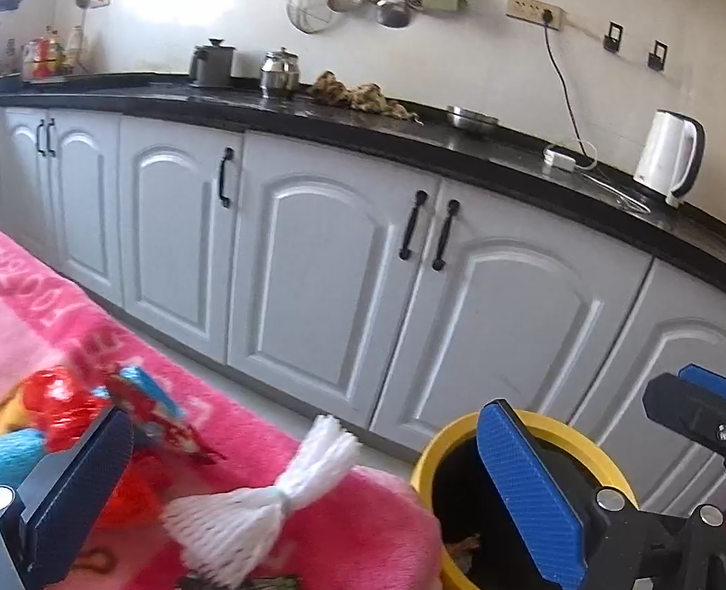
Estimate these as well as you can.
Operator: Is point [81, 302] less than 20cm away from where the picture was taken? Reply YES or NO.
Robot: NO
Operator: Is the gap between the camera and point [316, 129] smaller than 100cm? Reply YES or NO.
Robot: YES
Operator: How far from the camera would you say point [524, 173] is, in cm?
Robot: 61.0cm
Operator: Which is the far one, point [257, 469] or point [584, 59]?
Robot: point [584, 59]
